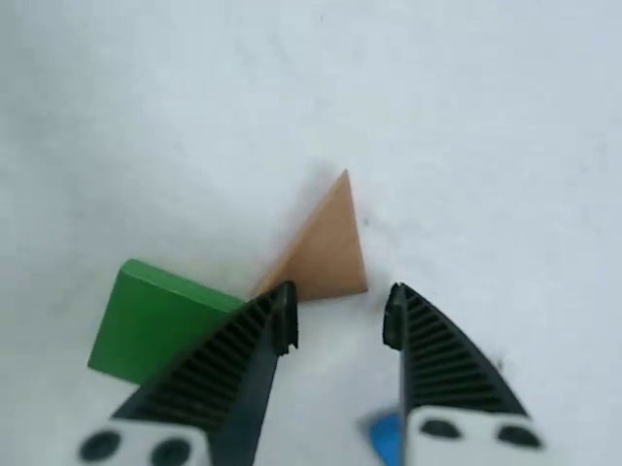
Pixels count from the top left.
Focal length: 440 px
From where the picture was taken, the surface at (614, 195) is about 5.1 in away.
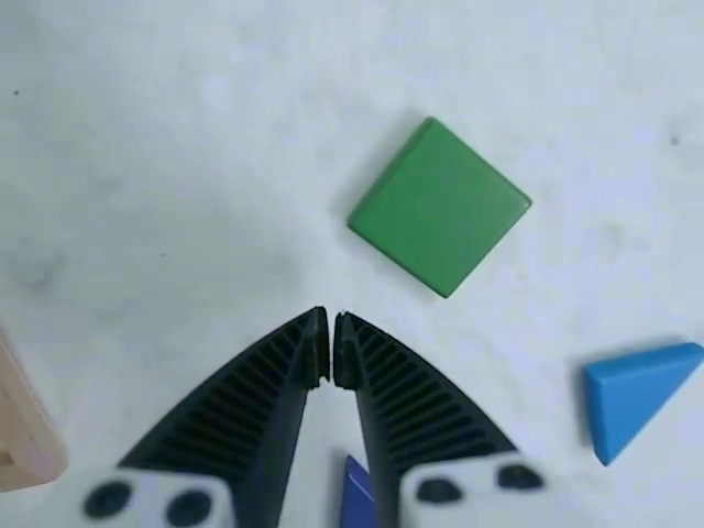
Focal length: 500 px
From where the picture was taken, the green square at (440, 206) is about 5.3 in away.
